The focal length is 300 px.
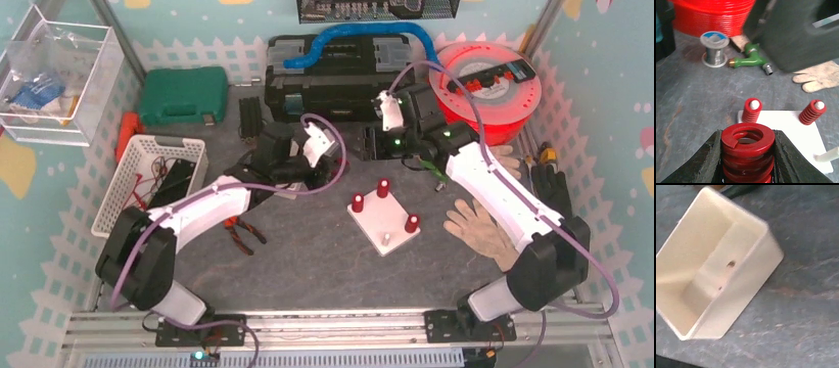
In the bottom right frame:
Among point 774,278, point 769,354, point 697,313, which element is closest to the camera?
point 769,354

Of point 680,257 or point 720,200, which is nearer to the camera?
point 720,200

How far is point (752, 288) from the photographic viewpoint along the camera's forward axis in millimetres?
335

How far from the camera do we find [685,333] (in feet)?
1.03

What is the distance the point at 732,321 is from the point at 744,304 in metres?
0.03

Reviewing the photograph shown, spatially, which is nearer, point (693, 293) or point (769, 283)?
point (769, 283)

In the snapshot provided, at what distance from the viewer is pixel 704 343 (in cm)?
36.8

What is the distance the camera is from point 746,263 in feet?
0.98

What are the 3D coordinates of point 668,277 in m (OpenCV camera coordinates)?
(-0.099, 0.002, 0.371)

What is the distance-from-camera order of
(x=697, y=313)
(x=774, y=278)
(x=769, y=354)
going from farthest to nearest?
1. (x=697, y=313)
2. (x=774, y=278)
3. (x=769, y=354)

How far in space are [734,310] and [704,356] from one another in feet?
0.25

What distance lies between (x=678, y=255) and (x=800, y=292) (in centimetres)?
15.0

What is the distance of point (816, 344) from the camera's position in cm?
30.8

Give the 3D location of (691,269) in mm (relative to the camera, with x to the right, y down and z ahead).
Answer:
(-73, -8, 391)

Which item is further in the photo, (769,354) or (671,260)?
(671,260)

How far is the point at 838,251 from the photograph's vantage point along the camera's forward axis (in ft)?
1.07

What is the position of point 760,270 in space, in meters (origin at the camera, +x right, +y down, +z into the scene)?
(0.014, -0.006, 0.328)

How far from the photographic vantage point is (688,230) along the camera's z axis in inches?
13.71

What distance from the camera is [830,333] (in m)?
0.30

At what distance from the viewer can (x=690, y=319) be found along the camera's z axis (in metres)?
0.36

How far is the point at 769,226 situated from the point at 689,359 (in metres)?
0.20

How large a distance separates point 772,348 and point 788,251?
11.2 cm

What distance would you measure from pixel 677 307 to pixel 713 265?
0.07 m
